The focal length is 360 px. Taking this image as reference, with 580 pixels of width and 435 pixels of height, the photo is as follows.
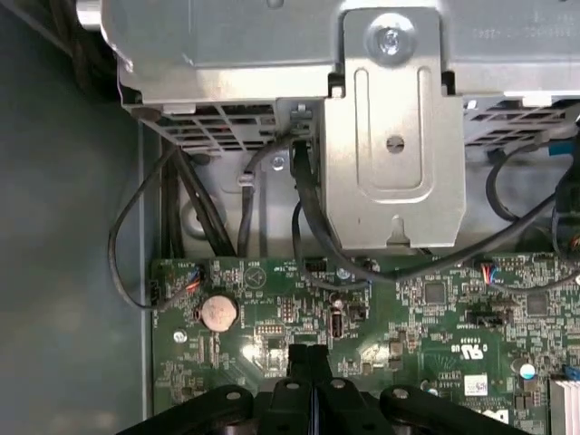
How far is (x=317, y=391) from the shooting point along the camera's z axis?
0.372 ft

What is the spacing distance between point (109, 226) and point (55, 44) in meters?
0.08

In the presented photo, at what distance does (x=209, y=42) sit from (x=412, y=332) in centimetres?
17.8

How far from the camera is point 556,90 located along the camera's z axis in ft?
0.42

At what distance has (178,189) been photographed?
224mm

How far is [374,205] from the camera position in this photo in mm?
124

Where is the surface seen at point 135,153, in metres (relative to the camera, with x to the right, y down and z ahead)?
(-0.083, -0.037, 0.195)

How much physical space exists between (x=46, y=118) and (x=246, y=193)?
0.377ft

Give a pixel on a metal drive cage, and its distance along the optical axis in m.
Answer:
[390, 136], 0.125 m

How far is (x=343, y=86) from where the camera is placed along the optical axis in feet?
0.42

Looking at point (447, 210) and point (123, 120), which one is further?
point (123, 120)

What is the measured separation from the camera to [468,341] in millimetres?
203

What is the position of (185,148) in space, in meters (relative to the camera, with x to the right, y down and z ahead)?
(-0.058, -0.041, 0.202)

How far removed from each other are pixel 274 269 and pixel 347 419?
12.0 cm

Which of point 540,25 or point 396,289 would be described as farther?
point 396,289

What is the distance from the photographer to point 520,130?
0.18 metres

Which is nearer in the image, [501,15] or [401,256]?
[501,15]

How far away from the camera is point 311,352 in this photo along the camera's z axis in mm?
150
